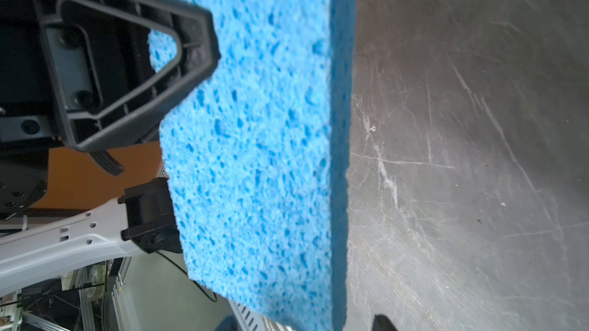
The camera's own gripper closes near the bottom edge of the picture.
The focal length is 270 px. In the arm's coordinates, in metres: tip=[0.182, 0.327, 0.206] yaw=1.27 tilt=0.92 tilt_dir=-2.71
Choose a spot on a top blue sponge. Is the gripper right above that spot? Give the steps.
Top blue sponge: at (254, 139)
Spot straight below the gripper: (309, 325)
Gap right in the image ~ -0.001 m
Gap up in the image ~ 0.061 m
Image right, in the arm's axes = (cos(yaw), sin(yaw)) = (cos(1.27), sin(1.27)) = (0.296, 0.955)
Image up, in the arm's axes = (-sin(yaw), cos(yaw)) = (-0.955, 0.296)
Move = gap right * image right + gap up * image up = -0.001 * (0.296, 0.955) + 0.061 * (-0.955, 0.296) = (-0.059, 0.017) m
Target = tip + move = (0.182, 0.327) + (-0.059, 0.017) = (0.123, 0.344) m
Distance to move = sqrt((-0.059)**2 + 0.017**2) = 0.061 m
Lined up (within 0.02 m)? 0.061 >= 0.02, so no
